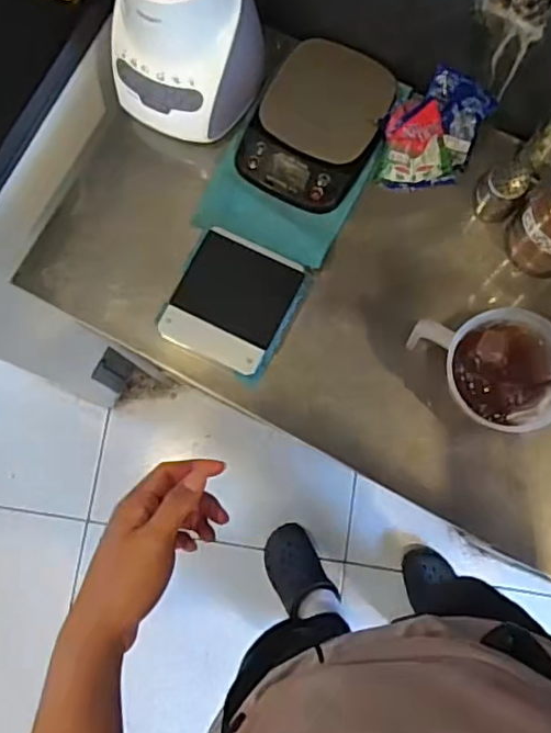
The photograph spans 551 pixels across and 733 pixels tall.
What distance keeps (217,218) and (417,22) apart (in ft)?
1.037

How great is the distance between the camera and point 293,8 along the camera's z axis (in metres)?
0.816

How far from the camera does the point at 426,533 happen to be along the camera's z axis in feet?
4.538

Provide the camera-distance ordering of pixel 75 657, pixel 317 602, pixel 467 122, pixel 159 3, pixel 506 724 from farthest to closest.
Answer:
pixel 317 602 → pixel 467 122 → pixel 159 3 → pixel 75 657 → pixel 506 724

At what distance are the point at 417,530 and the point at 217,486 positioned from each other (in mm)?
444

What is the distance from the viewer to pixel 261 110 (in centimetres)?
78.1

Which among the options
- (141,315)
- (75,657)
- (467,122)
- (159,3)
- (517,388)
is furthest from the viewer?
(141,315)

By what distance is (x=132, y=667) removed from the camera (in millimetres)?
1341

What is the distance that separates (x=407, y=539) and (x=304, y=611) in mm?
271

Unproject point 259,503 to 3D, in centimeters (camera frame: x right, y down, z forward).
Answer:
(-3.5, 30.2, 142.9)

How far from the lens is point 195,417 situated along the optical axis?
4.760 ft

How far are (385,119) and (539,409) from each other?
1.275 ft

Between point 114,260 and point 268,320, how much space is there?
22.8 cm

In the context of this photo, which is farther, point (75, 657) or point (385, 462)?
point (385, 462)

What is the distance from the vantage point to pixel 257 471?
143.3 cm

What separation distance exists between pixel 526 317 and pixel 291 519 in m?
0.909

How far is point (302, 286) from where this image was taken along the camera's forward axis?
2.499 feet

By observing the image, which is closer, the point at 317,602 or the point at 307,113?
the point at 307,113

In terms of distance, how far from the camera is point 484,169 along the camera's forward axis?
2.601 ft

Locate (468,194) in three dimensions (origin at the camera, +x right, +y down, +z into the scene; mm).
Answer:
(239, -213, 801)

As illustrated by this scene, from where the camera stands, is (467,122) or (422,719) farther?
(467,122)

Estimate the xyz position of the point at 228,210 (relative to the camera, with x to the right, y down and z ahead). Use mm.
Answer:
(-57, -192, 788)

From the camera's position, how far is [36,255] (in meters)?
0.799
